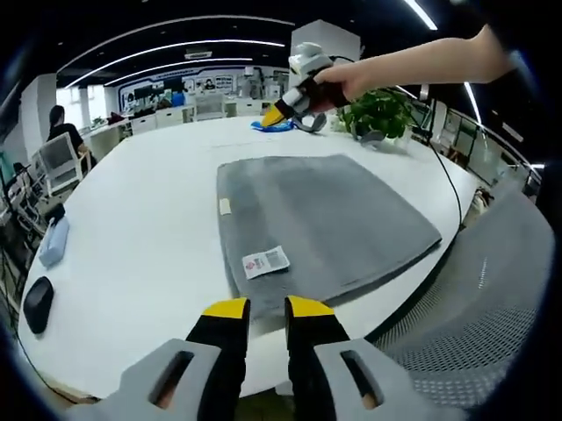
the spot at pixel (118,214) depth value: 24.9 cm
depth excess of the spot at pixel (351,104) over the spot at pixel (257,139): 10.8 cm
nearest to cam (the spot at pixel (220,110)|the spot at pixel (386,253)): the spot at pixel (386,253)
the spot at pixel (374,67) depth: 18.3 cm
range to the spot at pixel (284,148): 53.7 cm
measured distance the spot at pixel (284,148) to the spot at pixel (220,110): 245.7 cm
